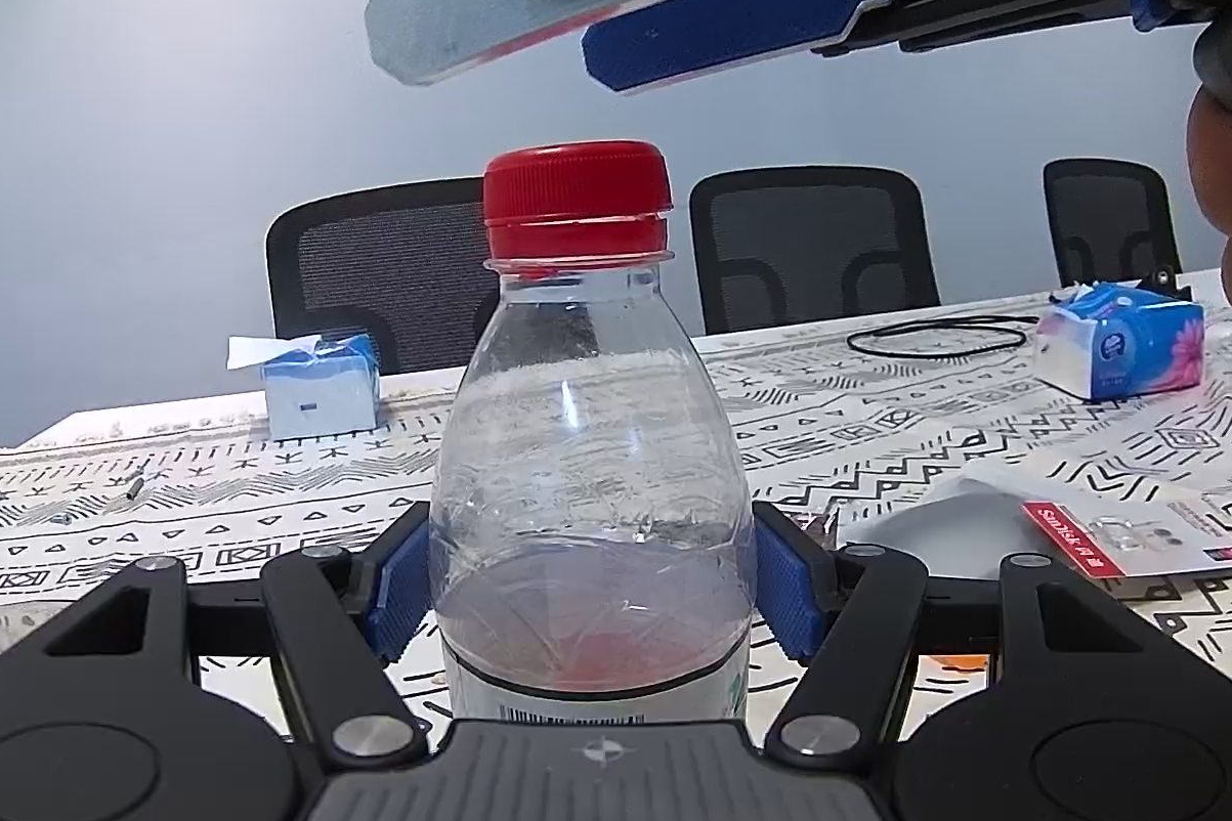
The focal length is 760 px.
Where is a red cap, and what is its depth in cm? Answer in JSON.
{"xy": [567, 200], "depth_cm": 10.8}
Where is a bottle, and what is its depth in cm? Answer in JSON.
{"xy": [590, 547], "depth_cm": 10.7}
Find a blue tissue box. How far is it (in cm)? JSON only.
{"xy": [1107, 343], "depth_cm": 48.7}
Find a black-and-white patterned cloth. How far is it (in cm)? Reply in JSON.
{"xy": [840, 431], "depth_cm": 51.2}
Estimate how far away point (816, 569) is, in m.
0.10
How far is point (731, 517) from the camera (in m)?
0.11
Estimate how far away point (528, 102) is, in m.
1.63
